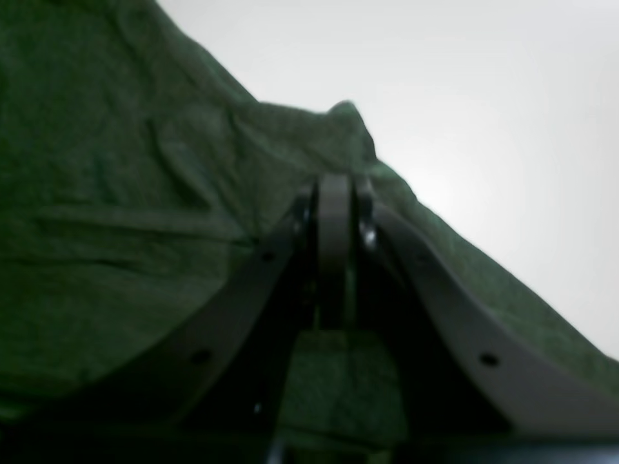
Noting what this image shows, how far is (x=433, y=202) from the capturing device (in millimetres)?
143

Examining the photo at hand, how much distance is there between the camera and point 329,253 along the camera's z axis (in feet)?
0.301

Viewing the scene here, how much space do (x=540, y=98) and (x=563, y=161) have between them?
28mm

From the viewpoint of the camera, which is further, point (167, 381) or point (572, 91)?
point (572, 91)

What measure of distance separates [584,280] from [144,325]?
174 millimetres

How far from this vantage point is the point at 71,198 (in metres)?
0.144

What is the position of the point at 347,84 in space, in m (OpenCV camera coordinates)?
(0.016, -0.062, 0.149)

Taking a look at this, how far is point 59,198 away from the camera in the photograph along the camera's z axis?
0.145 metres

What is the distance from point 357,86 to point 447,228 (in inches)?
2.78

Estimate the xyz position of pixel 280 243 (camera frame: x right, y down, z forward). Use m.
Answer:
(-0.007, 0.003, 0.088)

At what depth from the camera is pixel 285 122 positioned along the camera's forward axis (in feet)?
0.454

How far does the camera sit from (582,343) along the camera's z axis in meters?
0.131

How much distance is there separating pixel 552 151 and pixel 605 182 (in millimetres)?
25

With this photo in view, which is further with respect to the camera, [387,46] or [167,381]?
[387,46]

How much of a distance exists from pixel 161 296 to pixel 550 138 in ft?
0.550

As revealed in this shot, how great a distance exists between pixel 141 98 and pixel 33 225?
6.4 centimetres

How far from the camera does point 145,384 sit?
54 mm

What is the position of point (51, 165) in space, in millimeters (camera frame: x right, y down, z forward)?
(-100, -26, 147)

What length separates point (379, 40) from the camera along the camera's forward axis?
147 millimetres

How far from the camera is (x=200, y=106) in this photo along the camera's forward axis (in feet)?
0.467
